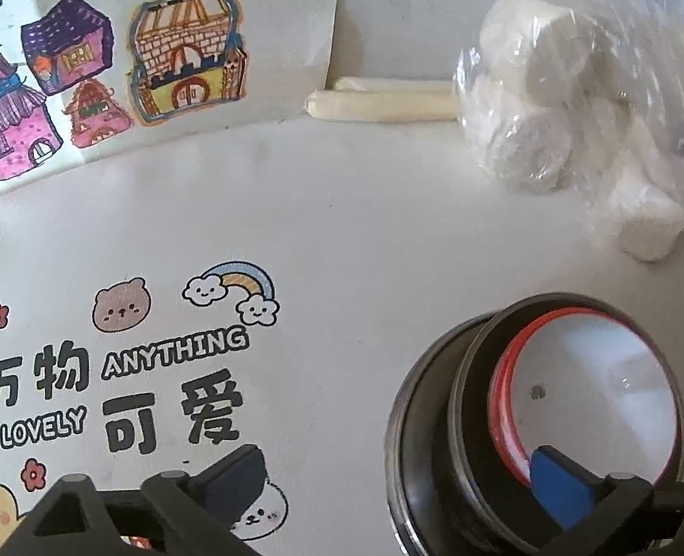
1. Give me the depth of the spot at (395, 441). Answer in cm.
Approximately 18.6 centimeters.
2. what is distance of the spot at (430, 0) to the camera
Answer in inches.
Approximately 10.7 inches.
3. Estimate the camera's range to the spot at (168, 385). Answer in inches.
Approximately 8.8 inches.
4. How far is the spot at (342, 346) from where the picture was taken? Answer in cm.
Approximately 24.1 centimeters.
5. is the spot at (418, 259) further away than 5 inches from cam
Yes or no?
Yes.
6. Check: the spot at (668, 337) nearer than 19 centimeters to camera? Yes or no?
No.
